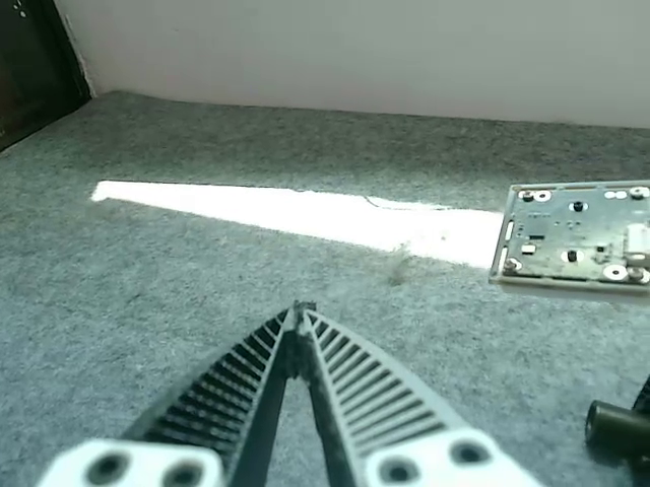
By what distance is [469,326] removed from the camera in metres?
0.248

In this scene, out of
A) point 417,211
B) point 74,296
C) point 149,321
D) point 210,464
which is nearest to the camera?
point 210,464

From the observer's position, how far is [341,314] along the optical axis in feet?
0.861

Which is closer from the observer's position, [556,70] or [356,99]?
[556,70]

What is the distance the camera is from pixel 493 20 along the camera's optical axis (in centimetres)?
37.8

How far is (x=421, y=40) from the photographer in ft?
1.327

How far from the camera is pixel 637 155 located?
1.183 ft

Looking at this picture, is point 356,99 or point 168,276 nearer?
point 168,276

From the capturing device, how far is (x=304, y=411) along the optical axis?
0.219 metres

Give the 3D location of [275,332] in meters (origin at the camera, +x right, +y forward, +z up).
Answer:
(-0.013, 0.121, -0.023)

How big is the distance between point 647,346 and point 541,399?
0.219ft

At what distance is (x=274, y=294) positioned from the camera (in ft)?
0.913

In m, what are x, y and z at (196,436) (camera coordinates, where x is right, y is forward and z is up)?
(-0.023, 0.081, -0.034)

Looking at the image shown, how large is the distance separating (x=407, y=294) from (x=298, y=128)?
9.42 inches

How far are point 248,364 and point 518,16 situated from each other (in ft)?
1.252

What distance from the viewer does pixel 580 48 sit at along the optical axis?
1.214 feet

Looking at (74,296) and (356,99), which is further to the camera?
(356,99)

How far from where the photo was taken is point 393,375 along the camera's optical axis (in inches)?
3.81

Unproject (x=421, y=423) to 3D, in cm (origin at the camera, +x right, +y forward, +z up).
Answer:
(1.7, 8.2, -3.2)

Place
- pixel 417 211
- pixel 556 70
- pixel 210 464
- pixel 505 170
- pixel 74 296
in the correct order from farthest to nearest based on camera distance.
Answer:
pixel 556 70 → pixel 505 170 → pixel 417 211 → pixel 74 296 → pixel 210 464

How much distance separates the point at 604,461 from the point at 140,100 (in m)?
0.536

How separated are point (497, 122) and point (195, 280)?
0.304 meters

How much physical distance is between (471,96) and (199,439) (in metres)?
0.411
